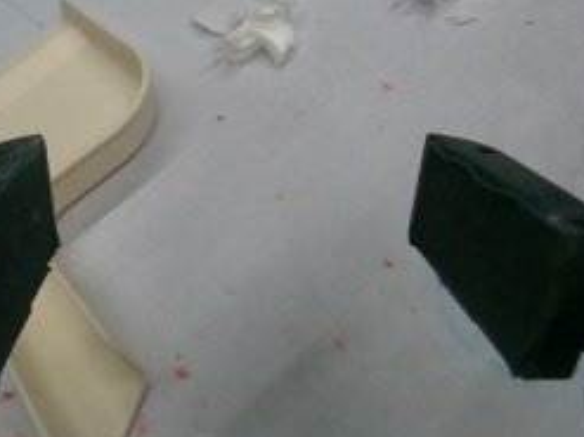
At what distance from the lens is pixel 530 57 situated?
19.7 centimetres

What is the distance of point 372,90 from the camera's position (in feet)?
0.641

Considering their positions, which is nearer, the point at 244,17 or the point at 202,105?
the point at 202,105

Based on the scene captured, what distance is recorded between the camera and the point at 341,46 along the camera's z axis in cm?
20.9

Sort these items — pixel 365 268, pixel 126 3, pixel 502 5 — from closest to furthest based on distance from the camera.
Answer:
pixel 365 268 < pixel 502 5 < pixel 126 3

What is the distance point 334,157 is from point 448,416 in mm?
87

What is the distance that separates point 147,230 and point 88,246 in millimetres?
22

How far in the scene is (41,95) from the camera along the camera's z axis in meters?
0.210

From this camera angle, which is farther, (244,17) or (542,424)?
(244,17)

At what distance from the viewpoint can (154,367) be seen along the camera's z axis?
0.147 metres

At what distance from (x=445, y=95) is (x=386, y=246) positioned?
0.213ft

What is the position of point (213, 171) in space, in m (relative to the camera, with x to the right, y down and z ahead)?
(-0.028, -0.017, 0.182)

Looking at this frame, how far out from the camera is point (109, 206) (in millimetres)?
178

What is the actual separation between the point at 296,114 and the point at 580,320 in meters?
0.129

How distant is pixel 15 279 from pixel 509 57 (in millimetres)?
184

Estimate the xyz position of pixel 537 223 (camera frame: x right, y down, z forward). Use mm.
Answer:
(35, 1, 81)

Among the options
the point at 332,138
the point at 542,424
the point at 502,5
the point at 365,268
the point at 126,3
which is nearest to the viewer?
the point at 542,424

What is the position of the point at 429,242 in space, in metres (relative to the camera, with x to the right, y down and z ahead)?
(0.026, 0.005, 0.107)

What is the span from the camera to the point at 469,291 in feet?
0.321

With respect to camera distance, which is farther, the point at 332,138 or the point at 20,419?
the point at 332,138

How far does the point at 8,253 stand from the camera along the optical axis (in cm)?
7.9

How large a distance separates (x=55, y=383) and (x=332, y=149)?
0.387 feet

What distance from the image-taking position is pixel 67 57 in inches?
8.75
